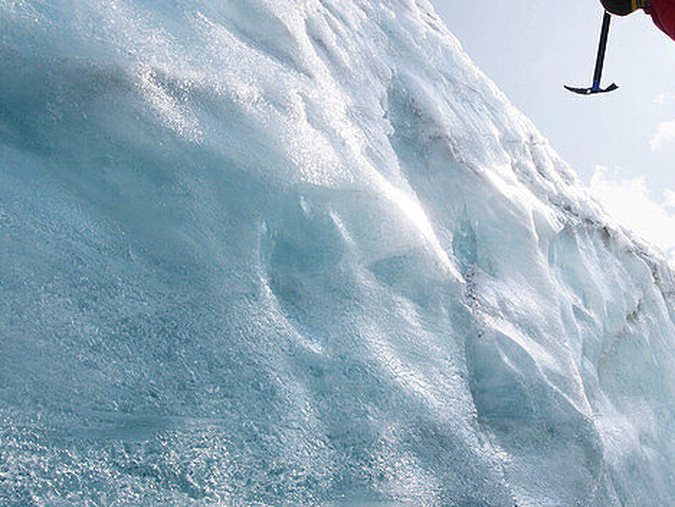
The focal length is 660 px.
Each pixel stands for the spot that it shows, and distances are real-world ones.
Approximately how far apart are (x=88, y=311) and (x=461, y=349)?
4.22 ft

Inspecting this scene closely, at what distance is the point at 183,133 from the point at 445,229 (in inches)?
51.8

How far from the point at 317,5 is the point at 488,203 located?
4.14 feet

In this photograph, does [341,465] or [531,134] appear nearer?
[341,465]

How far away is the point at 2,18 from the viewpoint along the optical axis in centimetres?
168

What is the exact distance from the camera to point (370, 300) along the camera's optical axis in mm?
2157

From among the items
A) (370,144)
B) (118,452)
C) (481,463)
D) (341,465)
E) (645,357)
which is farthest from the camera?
(645,357)

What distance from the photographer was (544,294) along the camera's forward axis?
304 centimetres

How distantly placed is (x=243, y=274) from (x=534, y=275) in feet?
5.49

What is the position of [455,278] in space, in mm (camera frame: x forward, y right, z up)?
(2520, 464, -94)

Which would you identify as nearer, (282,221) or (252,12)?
(282,221)

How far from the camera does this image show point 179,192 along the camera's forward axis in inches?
73.0

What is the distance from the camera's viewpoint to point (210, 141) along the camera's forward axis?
1.93m

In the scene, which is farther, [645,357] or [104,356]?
[645,357]

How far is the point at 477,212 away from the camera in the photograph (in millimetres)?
3051

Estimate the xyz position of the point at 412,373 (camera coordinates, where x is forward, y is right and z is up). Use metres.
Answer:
(2.10, 0.25, -0.38)

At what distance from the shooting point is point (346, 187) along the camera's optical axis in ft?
7.19

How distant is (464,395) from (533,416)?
14.7 inches

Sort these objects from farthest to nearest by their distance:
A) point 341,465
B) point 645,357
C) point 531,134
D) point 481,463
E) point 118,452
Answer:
point 531,134 → point 645,357 → point 481,463 → point 341,465 → point 118,452

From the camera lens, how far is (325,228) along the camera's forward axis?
2112mm

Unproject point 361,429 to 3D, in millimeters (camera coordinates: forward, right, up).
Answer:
(1902, 80, -496)

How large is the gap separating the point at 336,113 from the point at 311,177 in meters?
0.54

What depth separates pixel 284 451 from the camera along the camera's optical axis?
5.69 ft
